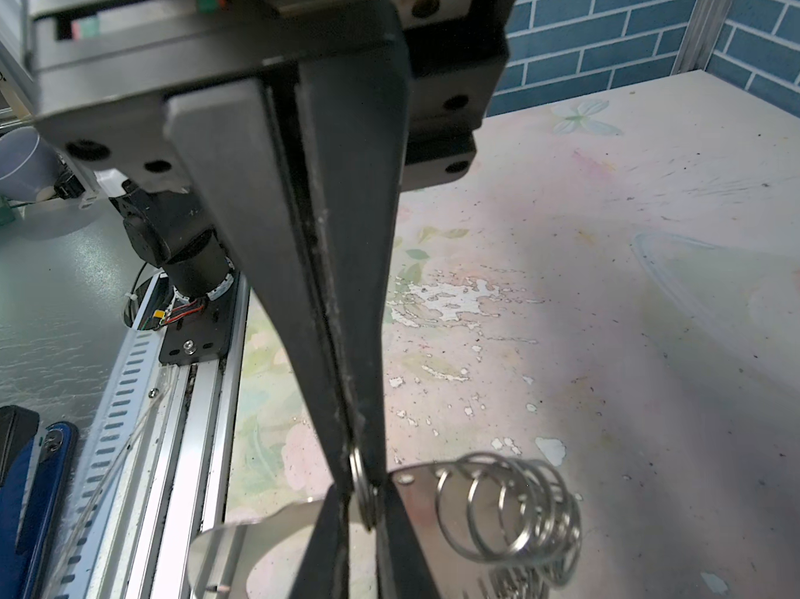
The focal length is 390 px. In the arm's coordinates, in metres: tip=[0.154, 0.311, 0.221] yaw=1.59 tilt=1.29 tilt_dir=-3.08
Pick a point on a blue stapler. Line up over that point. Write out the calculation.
Blue stapler: at (8, 502)
Going straight down, the gripper lands at: (354, 497)
Error right in the picture ≈ -0.285 m
Error up in the picture ≈ 0.068 m
Picture right, in the arm's axes = (cos(yaw), sin(yaw)) = (cos(1.59), sin(1.59)) = (-0.019, 1.000)
Picture up, in the arm's axes = (-sin(yaw), cos(yaw)) = (-1.000, -0.019)
Move = error right × picture right + error up × picture up = -0.285 × (-0.019, 1.000) + 0.068 × (-1.000, -0.019) = (-0.063, -0.286) m
Goal = tip + move = (0.154, 0.311) + (-0.063, -0.286) = (0.091, 0.025) m
Distance to move = √((-0.063)² + (-0.286)²) = 0.293 m
Already lined up (within 0.02 m)? 0.293 ≥ 0.02, so no
